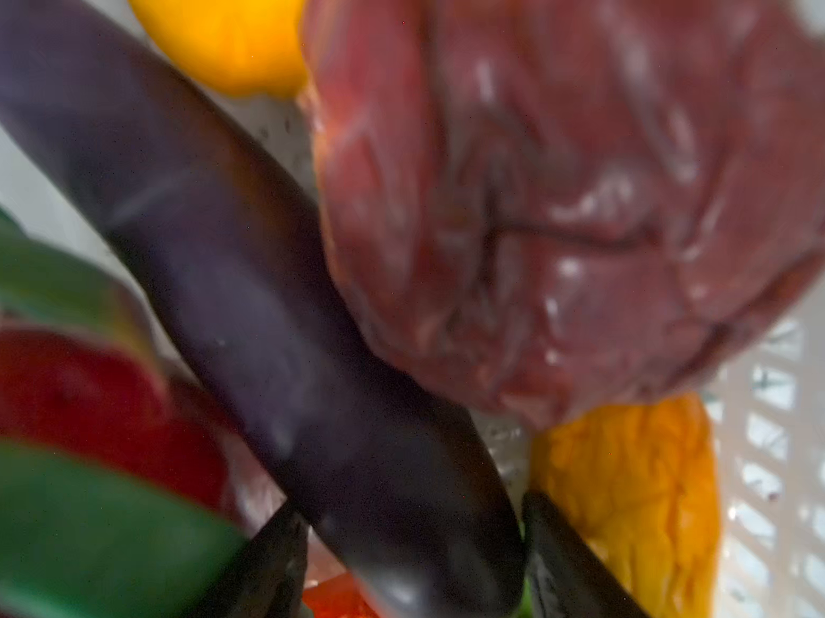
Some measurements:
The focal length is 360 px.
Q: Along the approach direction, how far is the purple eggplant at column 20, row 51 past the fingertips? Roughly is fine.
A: 0.02 meters.
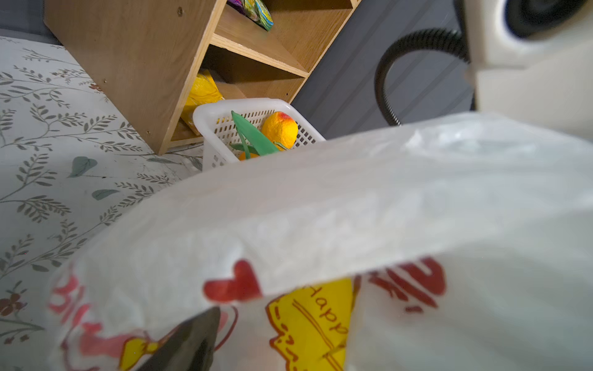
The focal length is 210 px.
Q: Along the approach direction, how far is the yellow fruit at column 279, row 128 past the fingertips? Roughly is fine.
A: 0.31 meters.
